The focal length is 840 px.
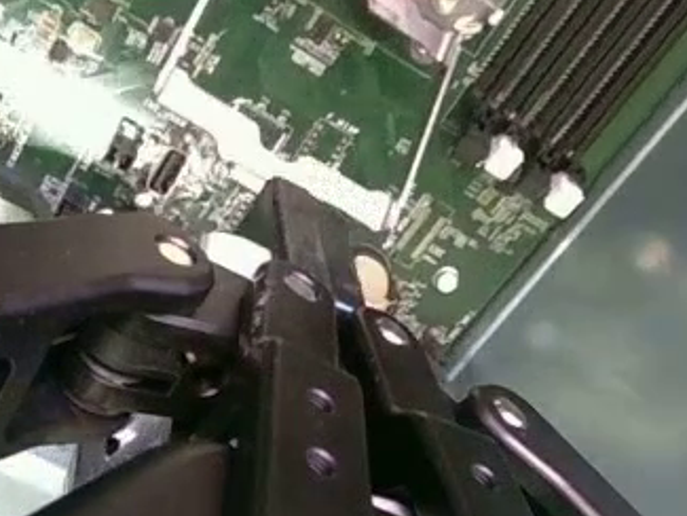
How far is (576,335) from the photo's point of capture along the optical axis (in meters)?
0.23

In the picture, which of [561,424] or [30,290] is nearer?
[30,290]

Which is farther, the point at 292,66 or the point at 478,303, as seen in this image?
the point at 478,303

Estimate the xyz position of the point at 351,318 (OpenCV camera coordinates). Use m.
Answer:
(0.001, 0.010, 0.134)

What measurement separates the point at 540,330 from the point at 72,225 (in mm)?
164

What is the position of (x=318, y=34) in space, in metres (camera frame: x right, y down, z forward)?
(-0.007, -0.058, 0.221)

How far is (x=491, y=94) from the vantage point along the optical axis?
23.0 cm

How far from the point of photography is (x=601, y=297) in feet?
0.74

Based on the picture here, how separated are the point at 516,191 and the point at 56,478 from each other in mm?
150

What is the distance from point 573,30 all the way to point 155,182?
117 mm

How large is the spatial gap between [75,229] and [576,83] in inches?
6.51

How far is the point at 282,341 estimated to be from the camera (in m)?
0.10

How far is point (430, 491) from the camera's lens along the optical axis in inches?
3.70

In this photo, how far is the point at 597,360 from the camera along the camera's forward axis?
0.21 meters

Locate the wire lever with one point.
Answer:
[421, 153]

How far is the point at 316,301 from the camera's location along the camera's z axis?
0.12m

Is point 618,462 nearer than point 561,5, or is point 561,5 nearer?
point 618,462

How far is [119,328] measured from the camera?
0.345 ft
